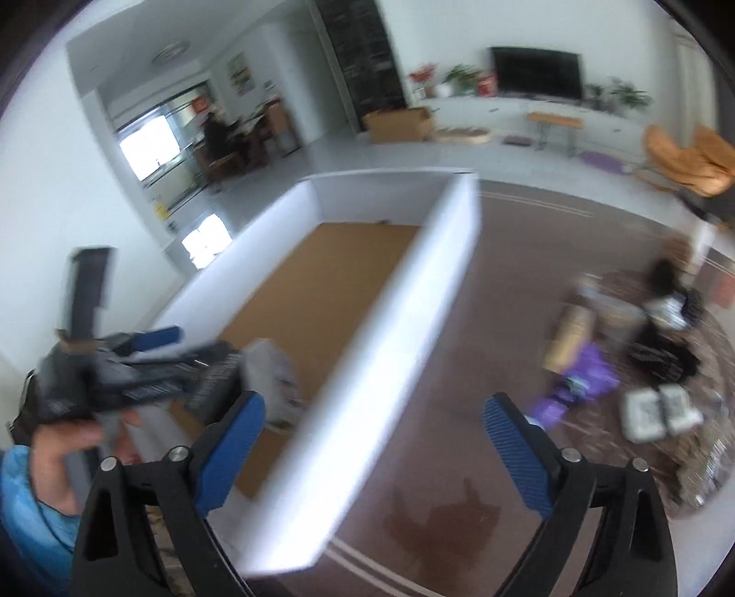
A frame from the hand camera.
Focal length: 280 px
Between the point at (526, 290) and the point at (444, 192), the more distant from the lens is the point at (444, 192).
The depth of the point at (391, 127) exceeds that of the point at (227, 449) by 2.29 metres.
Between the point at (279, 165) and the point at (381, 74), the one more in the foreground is the point at (381, 74).
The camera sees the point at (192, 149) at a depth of 3.12 metres.
